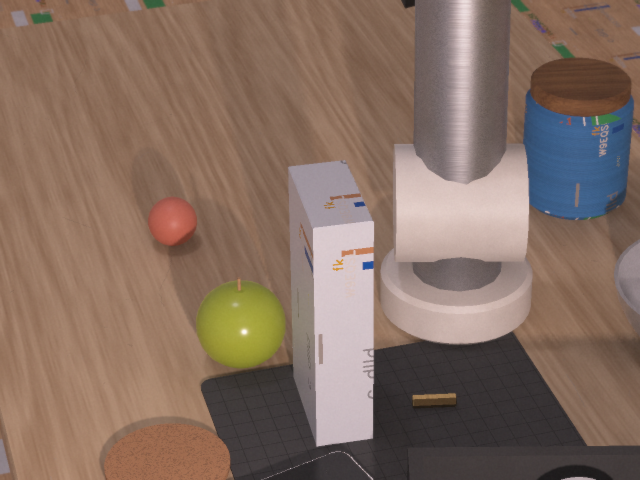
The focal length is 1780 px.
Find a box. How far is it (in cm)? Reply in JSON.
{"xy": [332, 301], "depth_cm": 117.5}
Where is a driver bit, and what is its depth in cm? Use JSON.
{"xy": [434, 401], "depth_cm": 126.9}
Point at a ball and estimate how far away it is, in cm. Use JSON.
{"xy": [172, 221], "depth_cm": 144.1}
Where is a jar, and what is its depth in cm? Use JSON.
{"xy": [578, 137], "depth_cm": 144.5}
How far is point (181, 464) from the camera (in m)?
1.216
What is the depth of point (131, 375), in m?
1.315
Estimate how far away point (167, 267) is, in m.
1.440
